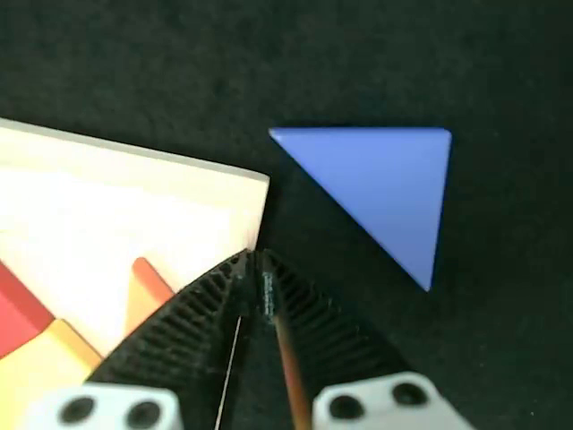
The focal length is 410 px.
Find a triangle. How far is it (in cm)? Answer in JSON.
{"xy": [382, 174], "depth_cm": 11.8}
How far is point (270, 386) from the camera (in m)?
0.151
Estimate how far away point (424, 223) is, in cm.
12.2
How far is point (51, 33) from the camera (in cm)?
11.0
